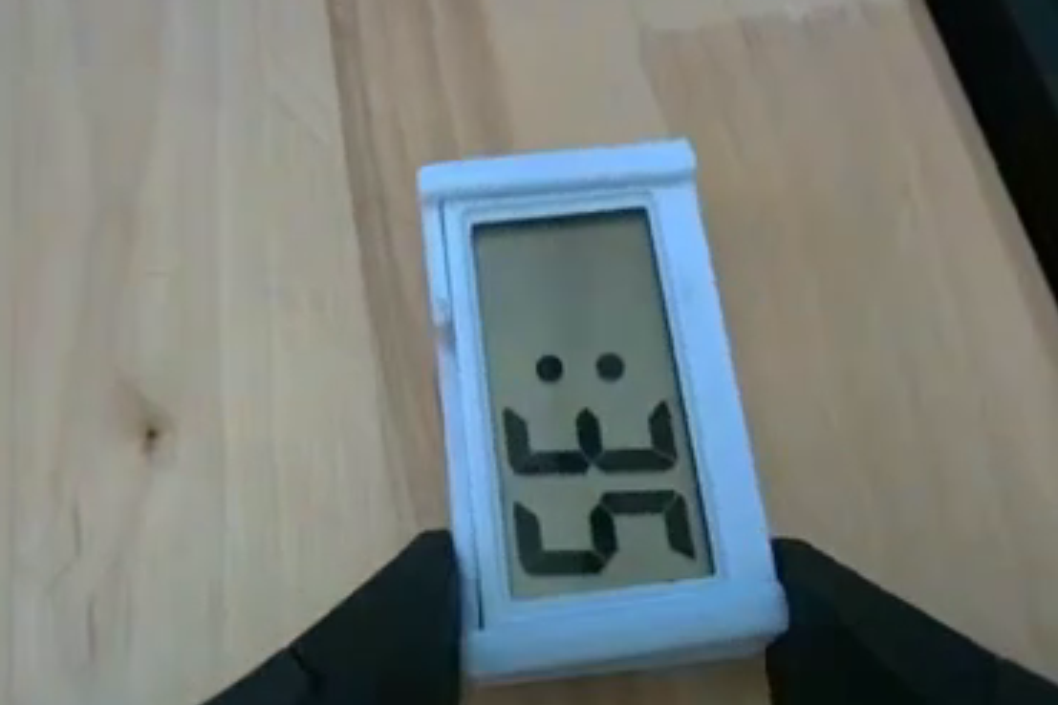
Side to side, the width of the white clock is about 3 cm.
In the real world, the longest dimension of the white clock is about 6 cm.
